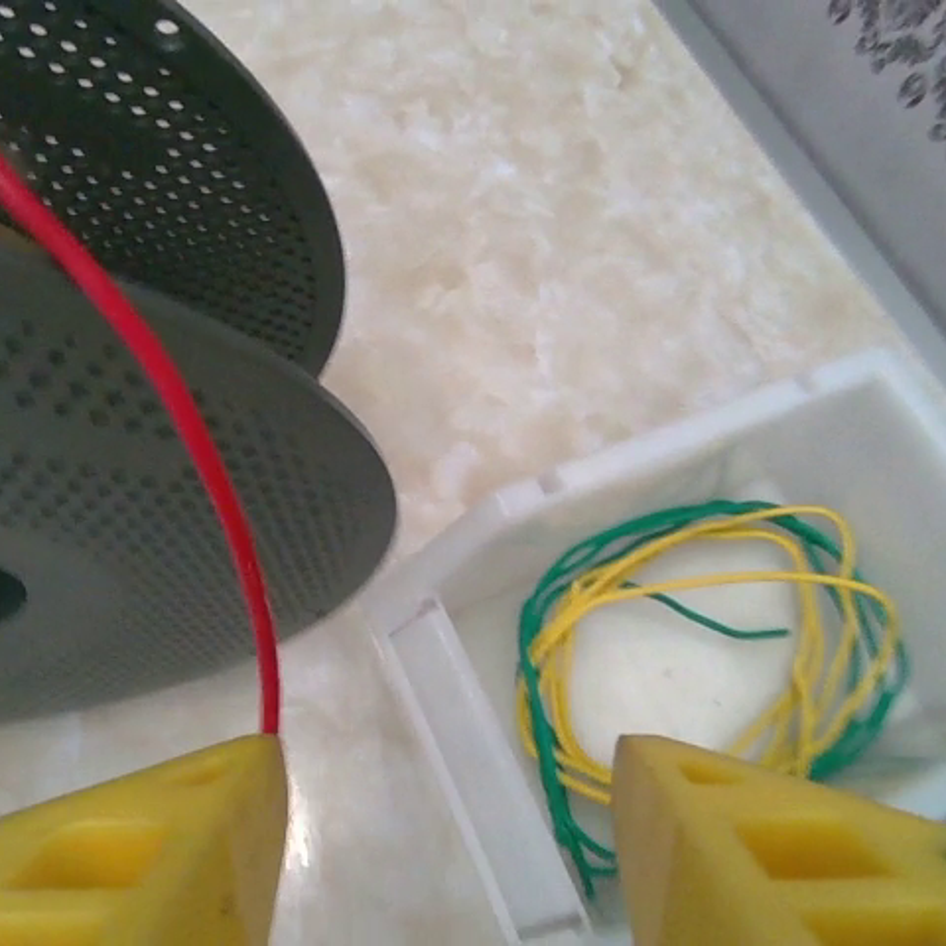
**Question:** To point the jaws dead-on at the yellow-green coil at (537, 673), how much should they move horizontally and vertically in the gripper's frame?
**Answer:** Right: 0.029 m, down: 0.091 m

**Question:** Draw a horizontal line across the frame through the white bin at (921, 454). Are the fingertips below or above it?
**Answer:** Below

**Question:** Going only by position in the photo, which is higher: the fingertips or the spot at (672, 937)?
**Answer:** The fingertips

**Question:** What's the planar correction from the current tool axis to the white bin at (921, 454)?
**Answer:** Right: 0.146 m, down: 0.023 m

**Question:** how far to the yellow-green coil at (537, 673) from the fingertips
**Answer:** Approx. 0.160 m

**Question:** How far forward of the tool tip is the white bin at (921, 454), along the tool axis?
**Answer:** Approx. 0.147 m

